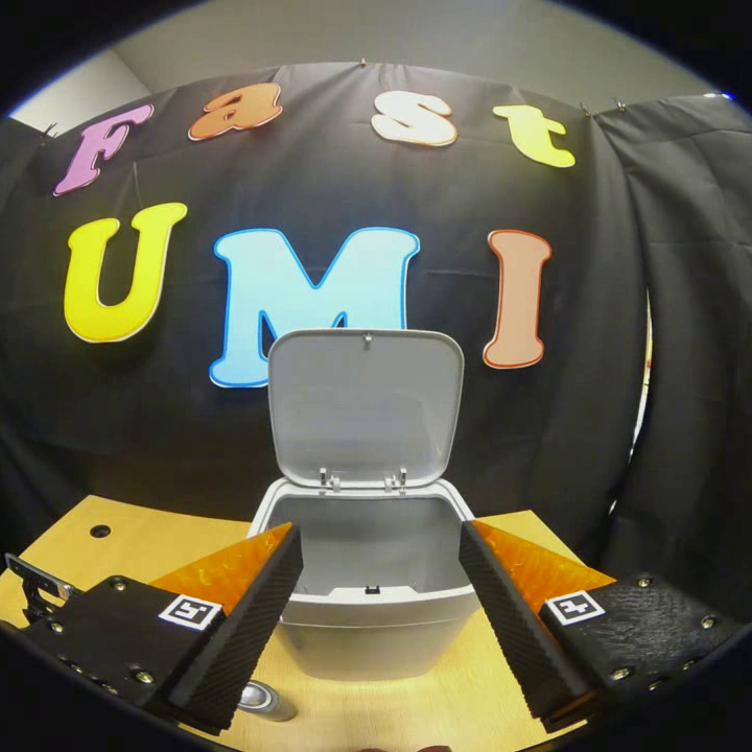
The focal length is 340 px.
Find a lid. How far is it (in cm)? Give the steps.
Location: (362, 382)
Edges: (271, 409), (457, 409)
Apparent size = 457 - 271 = 186 px
Real size ≈ 18.3 cm
Distance from the camera = focal length * real size / apparent size = 340 * 18.3 / 186 = 33.5 cm
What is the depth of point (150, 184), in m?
0.434
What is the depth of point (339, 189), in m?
0.488
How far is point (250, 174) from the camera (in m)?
0.465
